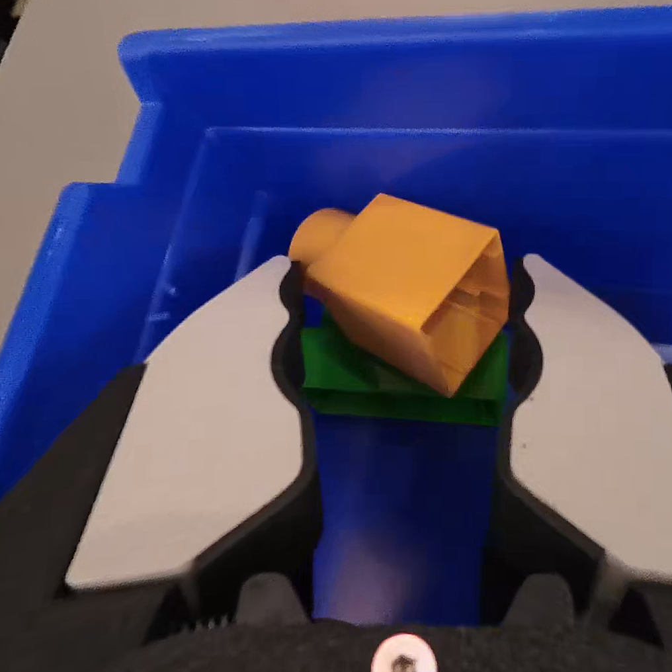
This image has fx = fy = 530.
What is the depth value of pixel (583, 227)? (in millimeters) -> Somewhere near 135 millimeters.
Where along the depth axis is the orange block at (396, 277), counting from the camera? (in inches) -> Its depth is about 4.7 inches.
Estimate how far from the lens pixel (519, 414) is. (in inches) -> The depth is 3.1 inches.
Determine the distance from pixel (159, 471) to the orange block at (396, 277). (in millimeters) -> Best guess: 65 millimeters.
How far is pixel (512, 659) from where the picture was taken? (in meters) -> 0.050 meters from the camera.
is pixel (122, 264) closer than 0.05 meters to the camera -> No
